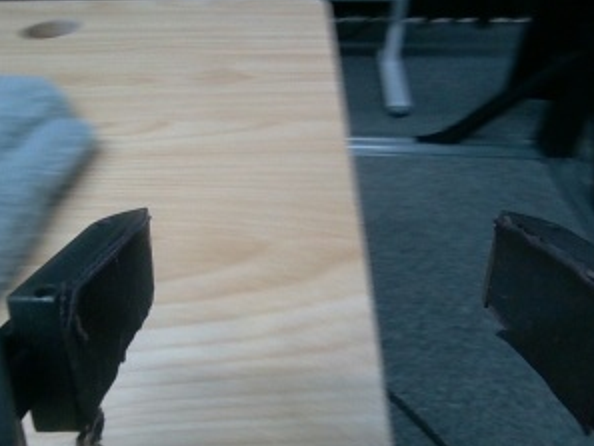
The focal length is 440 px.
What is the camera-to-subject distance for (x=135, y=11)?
0.410 meters

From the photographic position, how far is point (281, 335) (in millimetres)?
154

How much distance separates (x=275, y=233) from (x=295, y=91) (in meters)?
0.133

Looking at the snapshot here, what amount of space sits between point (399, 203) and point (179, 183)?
0.983 metres

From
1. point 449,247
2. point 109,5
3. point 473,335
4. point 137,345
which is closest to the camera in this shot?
point 137,345

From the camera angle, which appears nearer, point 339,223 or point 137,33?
point 339,223

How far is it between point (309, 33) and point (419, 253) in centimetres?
74.2

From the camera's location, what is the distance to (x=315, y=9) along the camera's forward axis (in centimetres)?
41.1

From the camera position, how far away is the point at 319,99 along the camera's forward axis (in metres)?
0.280

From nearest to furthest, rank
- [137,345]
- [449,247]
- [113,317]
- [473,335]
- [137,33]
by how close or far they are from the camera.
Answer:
[113,317] < [137,345] < [137,33] < [473,335] < [449,247]

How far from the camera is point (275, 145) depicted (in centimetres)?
24.1

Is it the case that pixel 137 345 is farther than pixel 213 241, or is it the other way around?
pixel 213 241

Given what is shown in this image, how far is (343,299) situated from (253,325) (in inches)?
1.40

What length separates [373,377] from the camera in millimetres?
144

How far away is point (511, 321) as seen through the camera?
0.091m

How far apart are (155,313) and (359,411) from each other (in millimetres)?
79

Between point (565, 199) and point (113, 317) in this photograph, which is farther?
point (565, 199)

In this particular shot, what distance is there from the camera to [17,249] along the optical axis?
0.176 metres

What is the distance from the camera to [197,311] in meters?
0.160

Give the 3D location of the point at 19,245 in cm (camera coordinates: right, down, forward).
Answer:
(-11.7, 0.9, 17.7)

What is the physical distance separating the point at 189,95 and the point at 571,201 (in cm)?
117.2

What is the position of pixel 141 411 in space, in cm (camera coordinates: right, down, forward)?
(-4.8, 5.8, 13.3)

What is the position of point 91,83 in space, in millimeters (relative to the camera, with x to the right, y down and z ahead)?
(-145, -99, 296)
